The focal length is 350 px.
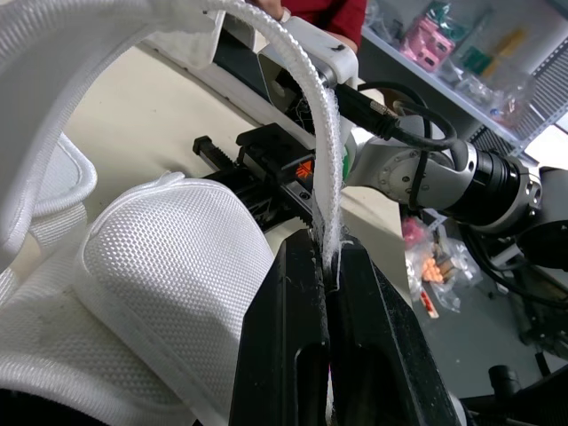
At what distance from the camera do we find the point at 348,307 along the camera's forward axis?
63mm

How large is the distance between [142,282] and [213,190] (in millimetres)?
64

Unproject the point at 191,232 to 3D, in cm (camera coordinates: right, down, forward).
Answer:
(-3.5, 0.7, 12.9)

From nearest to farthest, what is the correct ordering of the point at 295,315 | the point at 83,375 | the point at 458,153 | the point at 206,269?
the point at 295,315 < the point at 83,375 < the point at 206,269 < the point at 458,153

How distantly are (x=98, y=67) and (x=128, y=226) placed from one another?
0.156 feet

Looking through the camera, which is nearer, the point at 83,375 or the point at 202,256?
the point at 83,375

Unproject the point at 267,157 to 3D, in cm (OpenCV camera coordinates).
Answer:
(-0.9, -3.0, 18.8)

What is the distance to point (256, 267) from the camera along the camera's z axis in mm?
148

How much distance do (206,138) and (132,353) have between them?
16.7 cm

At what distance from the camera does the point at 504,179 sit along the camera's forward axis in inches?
10.40

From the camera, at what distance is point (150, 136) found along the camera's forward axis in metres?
0.262

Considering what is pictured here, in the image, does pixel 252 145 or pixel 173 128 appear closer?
pixel 252 145

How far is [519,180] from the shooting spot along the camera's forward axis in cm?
26.8

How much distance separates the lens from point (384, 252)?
0.314 meters

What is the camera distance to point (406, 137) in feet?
0.504

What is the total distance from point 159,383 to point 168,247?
4.1cm

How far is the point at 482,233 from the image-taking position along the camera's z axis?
298 millimetres

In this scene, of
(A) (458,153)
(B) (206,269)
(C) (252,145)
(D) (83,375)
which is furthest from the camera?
(A) (458,153)

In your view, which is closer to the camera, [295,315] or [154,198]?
[295,315]

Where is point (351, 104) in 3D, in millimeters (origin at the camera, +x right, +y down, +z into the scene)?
(30, -49, 157)

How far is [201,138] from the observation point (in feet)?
0.775

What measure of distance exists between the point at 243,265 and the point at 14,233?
7.7 cm
